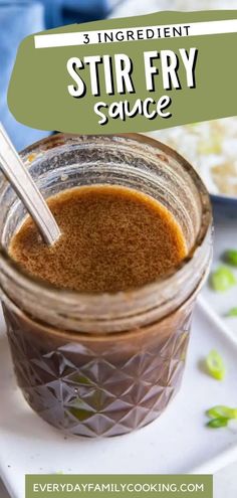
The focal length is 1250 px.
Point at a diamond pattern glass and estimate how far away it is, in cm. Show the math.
Location: (98, 374)
Endpoints: (16, 374), (183, 368)
Span in the image = sqrt((183 - 16)^2 + (374 - 368)^2) = 167 px
Actual span: about 5.9 cm
Depth = focal length * actual span / span in the image = 1250 * 5.9 / 167 = 44.2 cm
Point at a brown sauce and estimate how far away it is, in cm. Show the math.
Location: (101, 241)
Endpoints: (9, 250), (182, 233)
Span in the image = sqrt((182 - 9)^2 + (250 - 233)^2) = 174 px
Actual span: about 6.2 cm
Depth = focal length * actual span / span in the image = 1250 * 6.2 / 174 = 44.5 cm
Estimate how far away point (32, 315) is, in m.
0.420
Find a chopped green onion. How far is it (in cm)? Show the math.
Location: (215, 365)
Endpoints: (211, 351), (220, 379)
Span in the image = sqrt((220 - 211)^2 + (379 - 351)^2) = 29 px
Actual span: about 1.2 cm
Depth = focal length * actual span / span in the image = 1250 * 1.2 / 29 = 51.7 cm
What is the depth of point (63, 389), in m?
0.450
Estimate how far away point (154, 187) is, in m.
0.468
